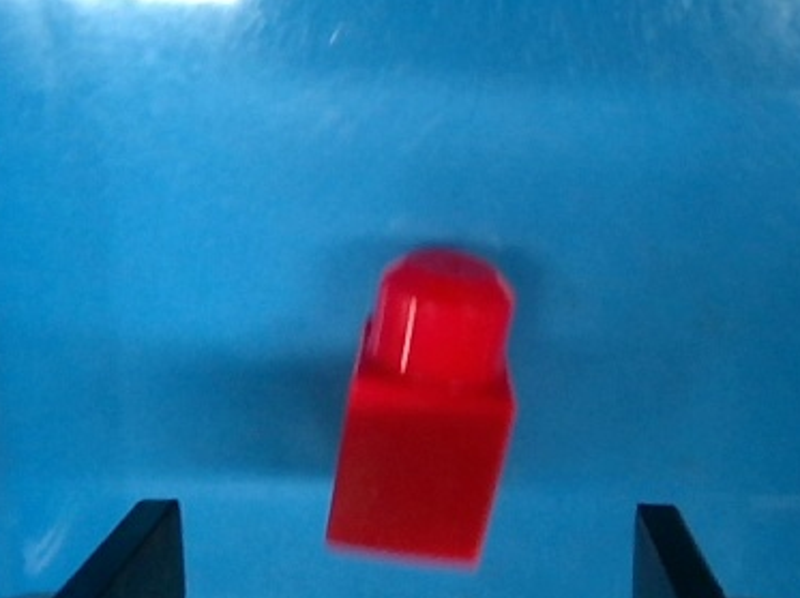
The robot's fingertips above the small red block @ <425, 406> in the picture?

no

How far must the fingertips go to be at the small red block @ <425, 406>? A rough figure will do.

4 centimeters

